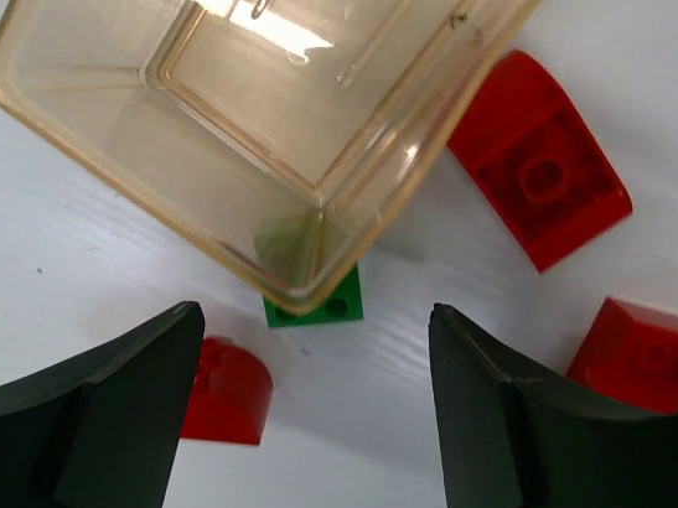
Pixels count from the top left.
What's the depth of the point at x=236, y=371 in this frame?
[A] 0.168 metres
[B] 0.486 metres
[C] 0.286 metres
[A]

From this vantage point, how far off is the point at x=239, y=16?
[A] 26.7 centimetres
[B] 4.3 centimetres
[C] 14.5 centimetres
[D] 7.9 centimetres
[C]

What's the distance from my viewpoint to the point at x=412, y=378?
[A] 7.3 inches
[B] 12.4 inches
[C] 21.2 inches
[A]

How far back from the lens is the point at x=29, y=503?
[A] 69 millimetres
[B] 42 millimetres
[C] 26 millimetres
[A]

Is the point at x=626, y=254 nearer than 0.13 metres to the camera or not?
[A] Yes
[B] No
[B]

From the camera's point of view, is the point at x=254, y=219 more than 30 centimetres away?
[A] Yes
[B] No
[B]

